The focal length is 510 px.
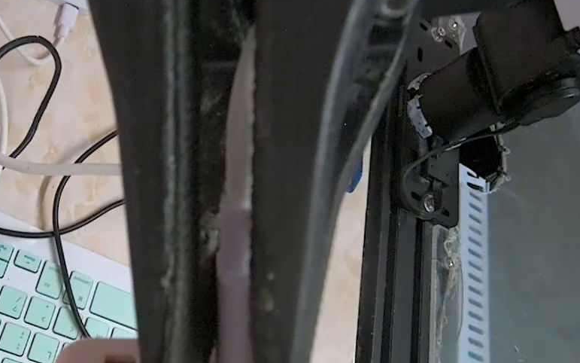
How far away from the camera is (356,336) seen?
16.28 inches

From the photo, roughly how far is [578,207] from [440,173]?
0.757 feet

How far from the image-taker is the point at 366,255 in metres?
0.44

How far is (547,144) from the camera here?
65.0 centimetres

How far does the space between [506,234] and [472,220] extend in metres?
0.05

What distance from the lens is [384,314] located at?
0.43 meters

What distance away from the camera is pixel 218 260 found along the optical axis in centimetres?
6.6

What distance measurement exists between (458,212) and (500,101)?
10.6 cm

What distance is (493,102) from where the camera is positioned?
454 mm

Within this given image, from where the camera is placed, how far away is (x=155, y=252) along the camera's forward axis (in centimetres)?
6.0

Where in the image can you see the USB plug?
(238, 287)

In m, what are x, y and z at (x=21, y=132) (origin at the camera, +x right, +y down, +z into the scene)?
(-0.166, -0.029, 0.287)

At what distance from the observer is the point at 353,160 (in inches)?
2.64

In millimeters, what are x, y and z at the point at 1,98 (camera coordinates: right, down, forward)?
(-178, -50, 285)
